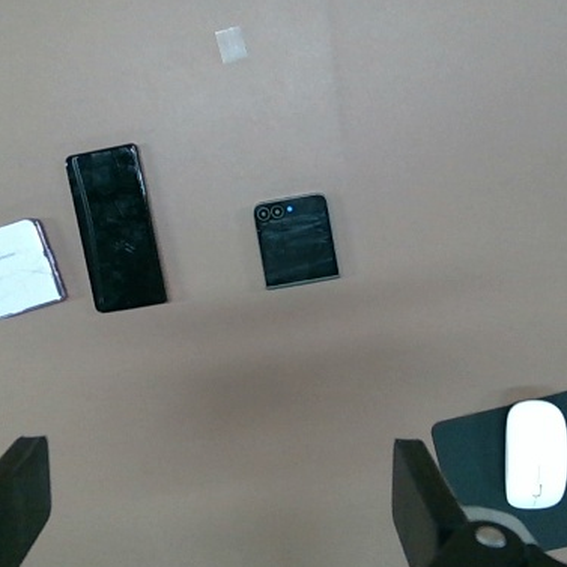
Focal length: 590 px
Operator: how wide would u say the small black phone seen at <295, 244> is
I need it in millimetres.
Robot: 72 mm
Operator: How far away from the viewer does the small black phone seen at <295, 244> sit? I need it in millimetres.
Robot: 560 mm
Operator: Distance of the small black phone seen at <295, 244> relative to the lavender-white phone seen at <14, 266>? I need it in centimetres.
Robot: 27 cm
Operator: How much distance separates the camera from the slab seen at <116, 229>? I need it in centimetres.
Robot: 56 cm
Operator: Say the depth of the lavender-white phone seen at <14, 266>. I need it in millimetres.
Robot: 563 mm
